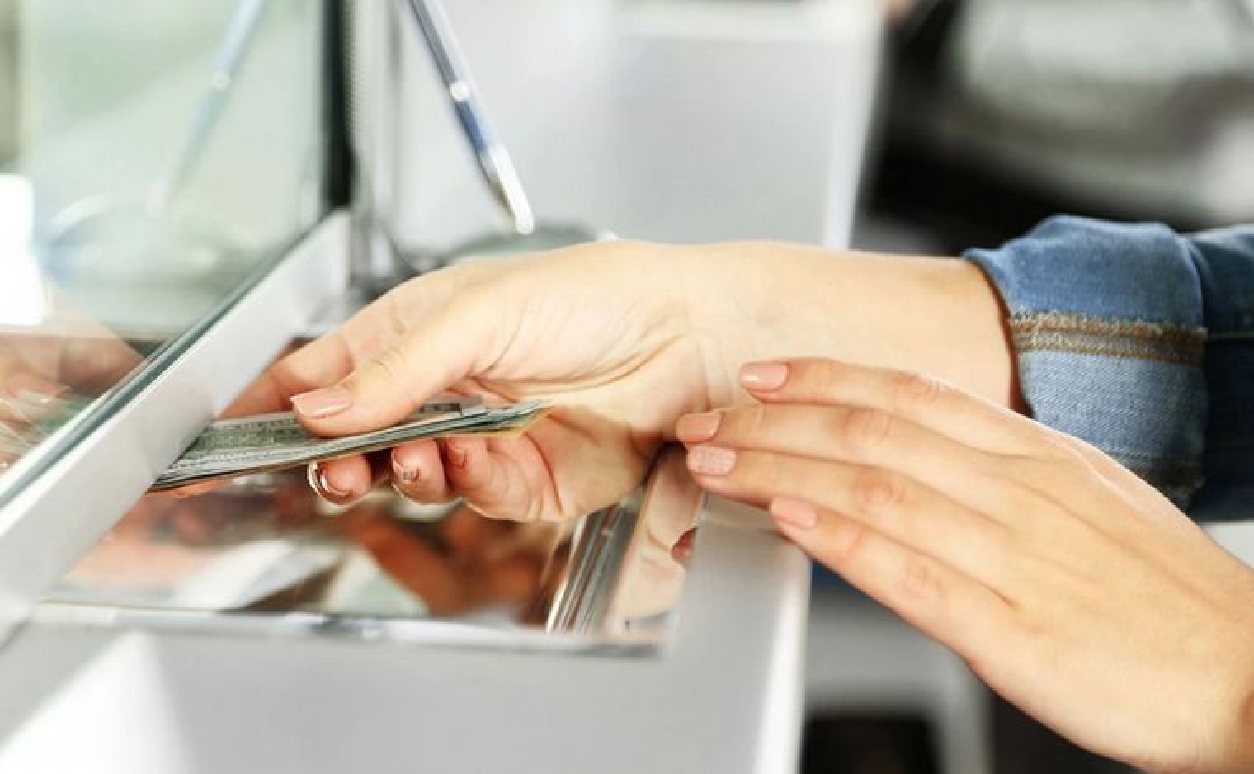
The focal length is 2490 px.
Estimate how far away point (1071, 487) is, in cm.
73.8
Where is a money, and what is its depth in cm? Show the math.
Location: (304, 448)
Edge pixels: (159, 477), (545, 408)
Size in the image = sqrt((545 - 159)**2 + (477 - 408)**2) = 392 px
True size ~ 12.1 cm
Distance = focal length * true size / size in the image = 2490 * 12.1 / 392 = 76.9 cm
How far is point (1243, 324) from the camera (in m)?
0.88
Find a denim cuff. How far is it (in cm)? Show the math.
Location: (1111, 339)
Edge pixels: (1048, 220), (1193, 490)
Size in the image = sqrt((1193 - 1048)**2 + (490 - 220)**2) = 306 px
True size ~ 10.7 cm
Distance = focal length * true size / size in the image = 2490 * 10.7 / 306 = 87.1 cm
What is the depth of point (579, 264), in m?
0.85
